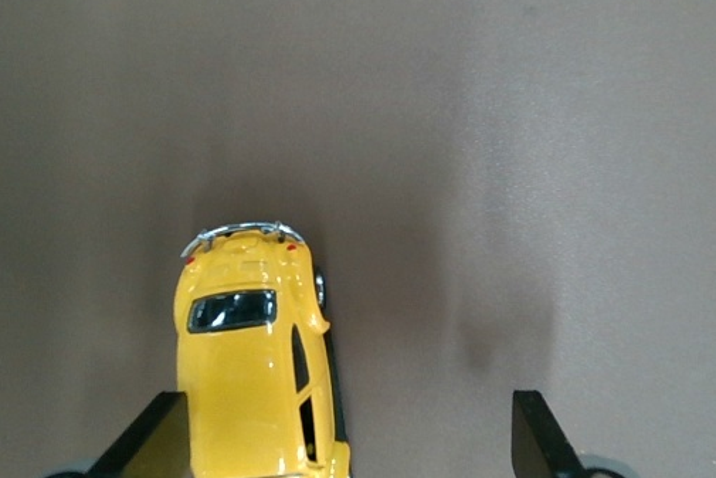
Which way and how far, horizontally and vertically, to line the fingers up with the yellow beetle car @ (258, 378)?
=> In the plane perpendicular to the gripper's axis, the tool must move to align with the yellow beetle car @ (258, 378) by 25 millimetres left and 13 millimetres up.
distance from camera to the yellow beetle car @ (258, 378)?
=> The camera's distance to the yellow beetle car @ (258, 378) comes out to 149 millimetres.
